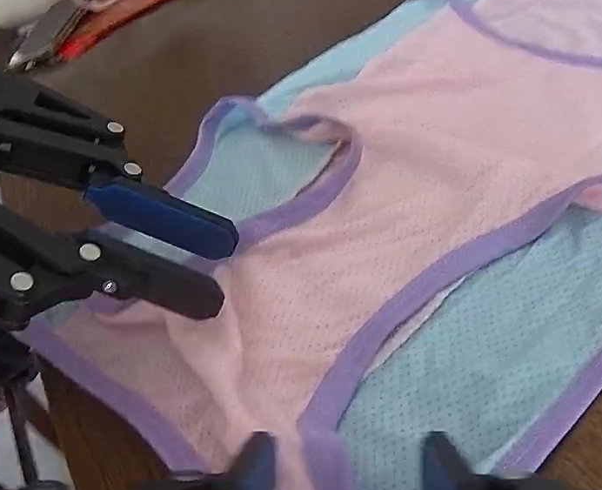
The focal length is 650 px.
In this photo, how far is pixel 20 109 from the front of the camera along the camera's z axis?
244 millimetres

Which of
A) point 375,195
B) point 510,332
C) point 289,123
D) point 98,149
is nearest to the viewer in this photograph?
point 510,332

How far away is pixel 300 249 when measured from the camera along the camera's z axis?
281 mm

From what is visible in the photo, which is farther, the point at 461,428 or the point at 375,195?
the point at 375,195

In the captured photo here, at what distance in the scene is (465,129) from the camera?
315mm

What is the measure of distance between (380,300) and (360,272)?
0.02 meters

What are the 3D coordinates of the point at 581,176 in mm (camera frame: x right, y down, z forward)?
(119, -31, 259)

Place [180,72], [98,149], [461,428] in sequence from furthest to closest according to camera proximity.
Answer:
[180,72]
[98,149]
[461,428]

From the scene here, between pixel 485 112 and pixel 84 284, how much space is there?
0.717 feet

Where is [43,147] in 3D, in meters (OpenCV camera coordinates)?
(-0.100, -0.039, 0.238)

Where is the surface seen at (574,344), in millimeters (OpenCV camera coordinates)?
(92, 33, 204)

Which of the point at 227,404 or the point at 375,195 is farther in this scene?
the point at 375,195

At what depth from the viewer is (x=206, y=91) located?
0.45 metres

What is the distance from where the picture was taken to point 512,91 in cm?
33.3

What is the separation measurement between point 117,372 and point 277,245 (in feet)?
0.29

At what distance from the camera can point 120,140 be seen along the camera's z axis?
261mm

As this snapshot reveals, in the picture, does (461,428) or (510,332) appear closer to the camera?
(461,428)

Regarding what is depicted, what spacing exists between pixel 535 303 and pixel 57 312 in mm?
213

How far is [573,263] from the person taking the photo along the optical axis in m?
0.23

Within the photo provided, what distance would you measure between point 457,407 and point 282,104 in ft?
0.78

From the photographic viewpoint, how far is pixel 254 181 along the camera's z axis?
1.110 feet

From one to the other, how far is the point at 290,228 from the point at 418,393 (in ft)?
0.36

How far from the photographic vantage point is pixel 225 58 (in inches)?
19.47
